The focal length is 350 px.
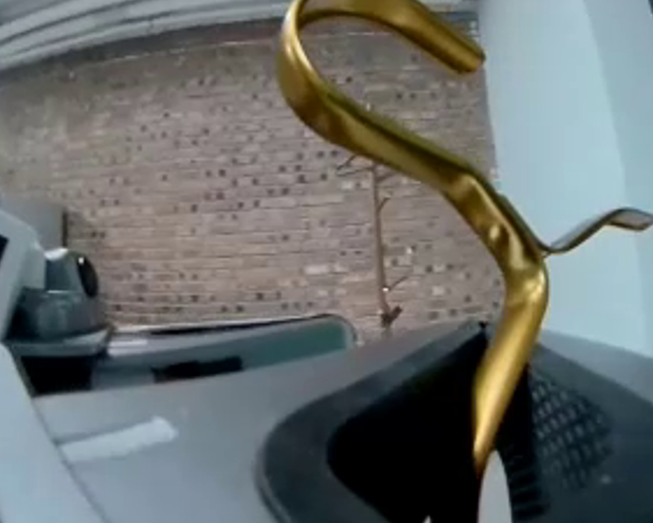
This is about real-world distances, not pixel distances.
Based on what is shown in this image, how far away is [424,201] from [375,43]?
3.026ft

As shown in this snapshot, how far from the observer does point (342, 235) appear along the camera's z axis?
1.796m

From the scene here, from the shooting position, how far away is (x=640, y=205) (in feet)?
1.820

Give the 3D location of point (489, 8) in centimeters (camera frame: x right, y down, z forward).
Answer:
(72.8, -126.0, 132.5)

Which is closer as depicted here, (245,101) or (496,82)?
(496,82)

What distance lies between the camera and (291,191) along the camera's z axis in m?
1.839

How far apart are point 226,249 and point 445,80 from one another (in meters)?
1.438

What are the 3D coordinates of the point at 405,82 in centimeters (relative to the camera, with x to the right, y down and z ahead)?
(36.4, -92.6, 167.0)

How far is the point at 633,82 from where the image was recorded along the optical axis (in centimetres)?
52.3

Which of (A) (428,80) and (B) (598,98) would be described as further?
(A) (428,80)

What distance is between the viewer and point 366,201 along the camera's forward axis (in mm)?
1760

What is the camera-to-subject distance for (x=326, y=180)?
5.889 ft

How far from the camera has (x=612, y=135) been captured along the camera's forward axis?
1.870ft

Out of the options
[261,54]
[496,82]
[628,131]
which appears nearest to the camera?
[628,131]

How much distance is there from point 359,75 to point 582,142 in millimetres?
1327

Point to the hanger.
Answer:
(521, 298)

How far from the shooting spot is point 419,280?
172.8 cm

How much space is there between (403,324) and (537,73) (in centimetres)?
130.4
